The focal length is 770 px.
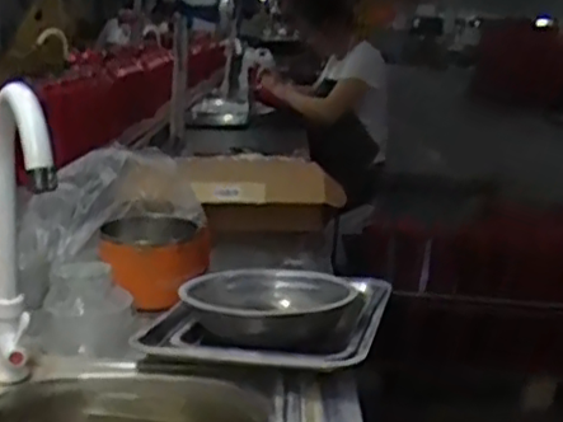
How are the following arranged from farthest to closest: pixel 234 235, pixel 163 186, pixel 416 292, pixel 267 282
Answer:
pixel 416 292 > pixel 234 235 > pixel 163 186 > pixel 267 282

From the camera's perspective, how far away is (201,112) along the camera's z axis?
2.822 m

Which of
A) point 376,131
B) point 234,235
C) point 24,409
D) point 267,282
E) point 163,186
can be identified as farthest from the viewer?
point 376,131

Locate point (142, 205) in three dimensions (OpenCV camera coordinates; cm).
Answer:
(-20.0, -0.8, 111.6)

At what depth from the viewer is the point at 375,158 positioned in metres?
2.633

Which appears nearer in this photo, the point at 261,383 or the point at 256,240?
the point at 261,383

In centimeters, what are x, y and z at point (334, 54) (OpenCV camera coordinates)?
(18.2, -53.6, 267.2)

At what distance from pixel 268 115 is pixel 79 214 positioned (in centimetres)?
177.6

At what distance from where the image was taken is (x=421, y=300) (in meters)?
2.266

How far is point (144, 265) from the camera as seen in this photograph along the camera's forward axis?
3.274 ft

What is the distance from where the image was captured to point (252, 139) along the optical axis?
8.112ft

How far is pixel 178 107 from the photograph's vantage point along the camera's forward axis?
2.146 m

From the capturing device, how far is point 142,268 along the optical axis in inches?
39.40

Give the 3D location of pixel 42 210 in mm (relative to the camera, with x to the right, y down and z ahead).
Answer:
(-304, -1, 979)

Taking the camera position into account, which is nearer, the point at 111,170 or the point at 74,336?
the point at 74,336

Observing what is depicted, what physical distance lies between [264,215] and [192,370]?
1.737ft

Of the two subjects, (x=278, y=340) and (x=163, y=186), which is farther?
(x=163, y=186)

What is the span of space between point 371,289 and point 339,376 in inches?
10.08

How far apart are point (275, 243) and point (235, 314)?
53.8 centimetres

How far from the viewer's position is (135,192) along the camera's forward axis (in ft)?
3.633

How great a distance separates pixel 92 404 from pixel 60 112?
0.907 m

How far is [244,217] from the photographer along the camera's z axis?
1325 millimetres

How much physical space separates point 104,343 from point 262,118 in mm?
1973
